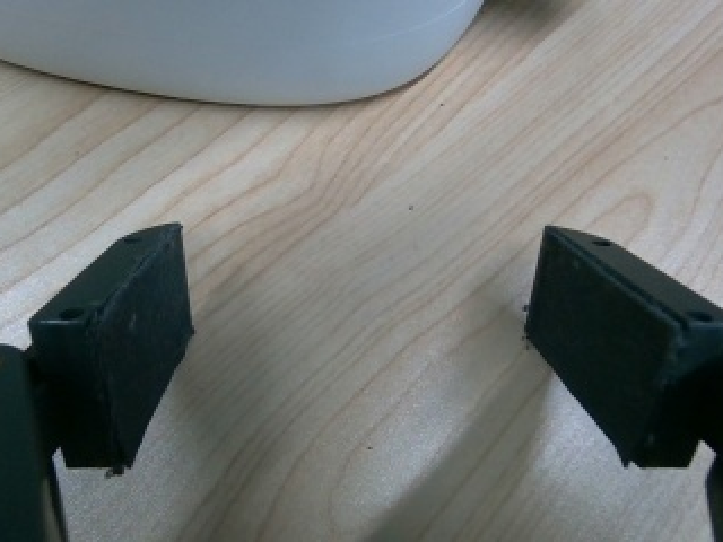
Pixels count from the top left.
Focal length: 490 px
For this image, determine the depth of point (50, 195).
Its depth is about 11.3cm.
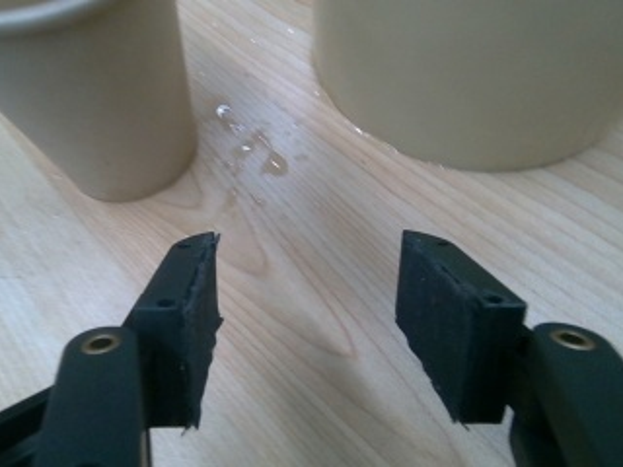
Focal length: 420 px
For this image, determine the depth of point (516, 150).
Its depth is about 15.7cm.
